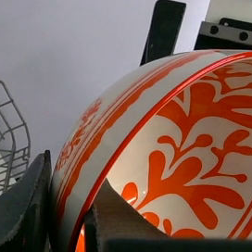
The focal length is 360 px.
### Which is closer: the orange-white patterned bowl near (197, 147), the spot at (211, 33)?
orange-white patterned bowl near (197, 147)

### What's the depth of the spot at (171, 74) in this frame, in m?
0.106

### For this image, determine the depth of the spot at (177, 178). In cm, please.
17.3

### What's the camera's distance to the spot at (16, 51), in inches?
29.1

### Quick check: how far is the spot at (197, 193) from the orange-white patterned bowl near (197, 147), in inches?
0.9

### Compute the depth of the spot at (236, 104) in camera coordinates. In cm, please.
15.3

